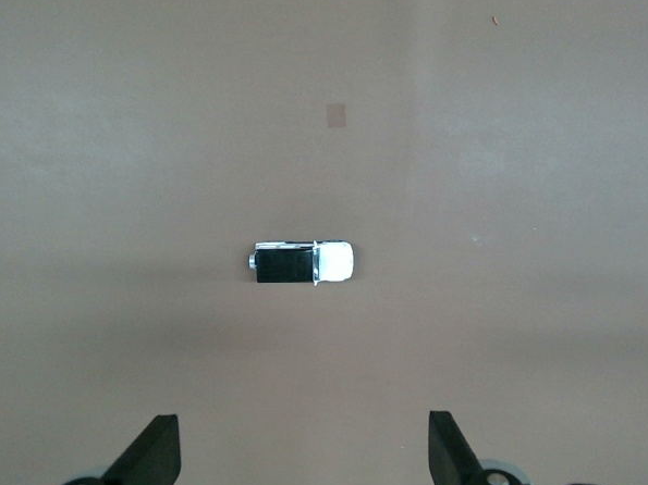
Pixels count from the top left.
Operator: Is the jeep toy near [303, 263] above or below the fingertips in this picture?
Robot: Above
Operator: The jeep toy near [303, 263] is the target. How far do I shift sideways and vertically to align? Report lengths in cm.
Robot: Left by 2.8 centimetres, then up by 2.7 centimetres
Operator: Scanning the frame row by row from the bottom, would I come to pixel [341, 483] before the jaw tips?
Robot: Yes
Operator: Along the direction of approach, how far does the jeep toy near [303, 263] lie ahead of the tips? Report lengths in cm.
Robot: 36.6 centimetres
